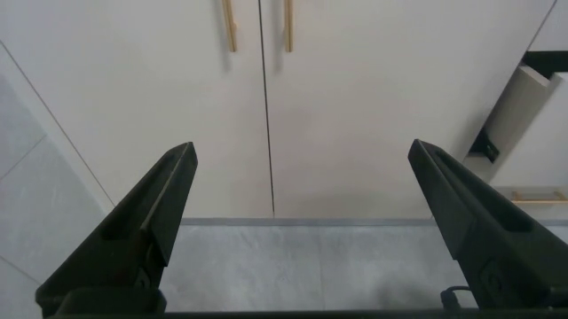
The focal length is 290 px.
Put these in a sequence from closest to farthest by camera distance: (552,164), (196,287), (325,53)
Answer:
(325,53) < (552,164) < (196,287)

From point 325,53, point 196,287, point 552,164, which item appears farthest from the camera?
point 196,287

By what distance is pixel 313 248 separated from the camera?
0.76 m

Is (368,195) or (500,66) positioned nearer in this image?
(500,66)

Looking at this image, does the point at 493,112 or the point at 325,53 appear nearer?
the point at 325,53

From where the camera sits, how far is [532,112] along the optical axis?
43.2 cm

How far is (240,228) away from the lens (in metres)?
0.81

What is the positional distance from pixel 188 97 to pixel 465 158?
1.747 ft

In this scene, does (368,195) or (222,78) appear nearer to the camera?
(222,78)

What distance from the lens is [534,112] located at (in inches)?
16.89

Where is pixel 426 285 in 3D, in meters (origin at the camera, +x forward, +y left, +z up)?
(0.690, -0.349, -0.299)

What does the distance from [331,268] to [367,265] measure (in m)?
0.09

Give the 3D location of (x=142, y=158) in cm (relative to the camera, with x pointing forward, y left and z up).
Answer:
(57.2, 27.6, 0.8)

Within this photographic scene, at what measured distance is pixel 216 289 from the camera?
68.6 cm

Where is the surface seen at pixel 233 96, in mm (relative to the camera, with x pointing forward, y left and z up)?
(469, 77, 107)

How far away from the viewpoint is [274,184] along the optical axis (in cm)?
62.1

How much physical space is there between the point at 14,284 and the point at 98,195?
0.22m

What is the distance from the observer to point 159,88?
18.20 inches

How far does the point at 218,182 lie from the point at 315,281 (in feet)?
1.11

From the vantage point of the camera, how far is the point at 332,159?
566mm

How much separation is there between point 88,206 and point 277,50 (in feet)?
1.81

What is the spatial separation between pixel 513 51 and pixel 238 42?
0.40 metres

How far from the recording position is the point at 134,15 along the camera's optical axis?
1.267ft
